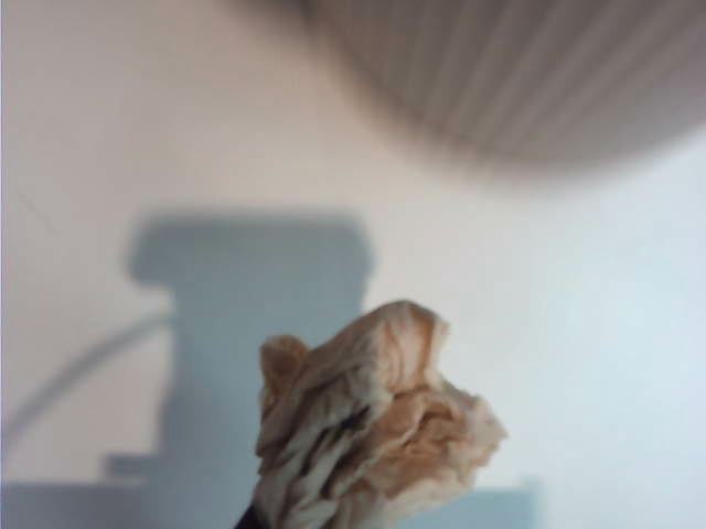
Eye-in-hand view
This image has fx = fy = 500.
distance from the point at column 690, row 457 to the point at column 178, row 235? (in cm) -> about 20.8 centimeters
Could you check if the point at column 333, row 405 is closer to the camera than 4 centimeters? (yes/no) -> no
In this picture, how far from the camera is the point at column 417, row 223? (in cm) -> about 19.3 centimeters
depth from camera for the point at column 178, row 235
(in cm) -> about 18.6 centimeters
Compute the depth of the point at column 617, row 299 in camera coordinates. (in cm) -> about 19.4 centimeters
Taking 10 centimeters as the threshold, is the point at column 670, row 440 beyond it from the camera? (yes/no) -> yes
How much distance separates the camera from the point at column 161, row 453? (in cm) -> about 17.4 centimeters
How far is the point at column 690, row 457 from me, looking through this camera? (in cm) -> about 18.7 centimeters
